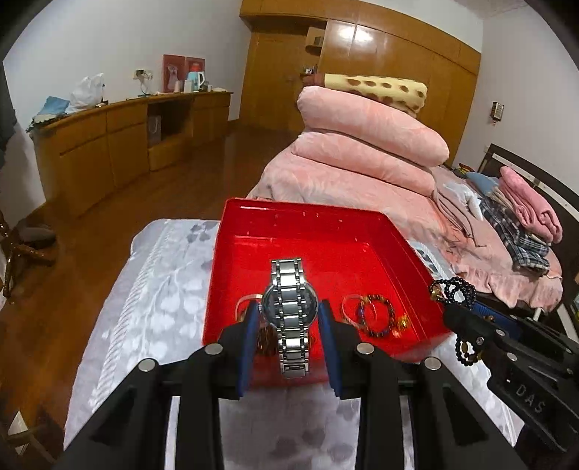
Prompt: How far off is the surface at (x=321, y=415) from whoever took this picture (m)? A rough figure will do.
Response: 0.16 metres

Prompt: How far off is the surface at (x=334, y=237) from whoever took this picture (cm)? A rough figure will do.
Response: 37 centimetres

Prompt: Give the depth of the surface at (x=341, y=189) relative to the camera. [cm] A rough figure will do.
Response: 74 centimetres

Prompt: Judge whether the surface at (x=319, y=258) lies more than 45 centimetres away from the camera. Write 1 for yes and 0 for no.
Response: 0

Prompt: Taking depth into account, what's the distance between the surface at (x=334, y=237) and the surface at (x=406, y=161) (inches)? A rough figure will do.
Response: 27 inches

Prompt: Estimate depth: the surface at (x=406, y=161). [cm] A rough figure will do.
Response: 82 centimetres

